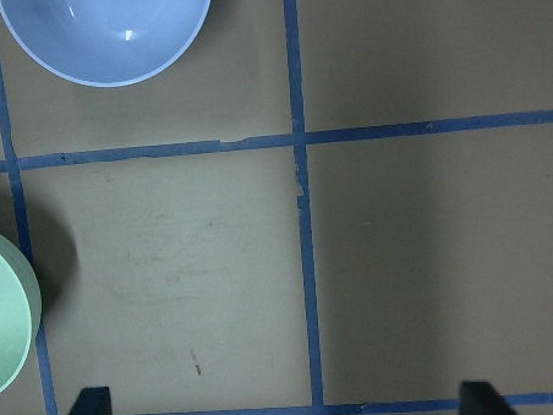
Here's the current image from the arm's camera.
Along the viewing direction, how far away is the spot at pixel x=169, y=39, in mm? 408 millimeters
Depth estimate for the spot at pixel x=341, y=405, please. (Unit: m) 0.505 meters
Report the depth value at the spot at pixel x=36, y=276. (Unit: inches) 19.0 inches
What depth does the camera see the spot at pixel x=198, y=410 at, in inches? 20.0 inches
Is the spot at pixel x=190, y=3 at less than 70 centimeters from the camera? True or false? true
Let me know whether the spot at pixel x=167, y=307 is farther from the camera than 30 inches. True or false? false
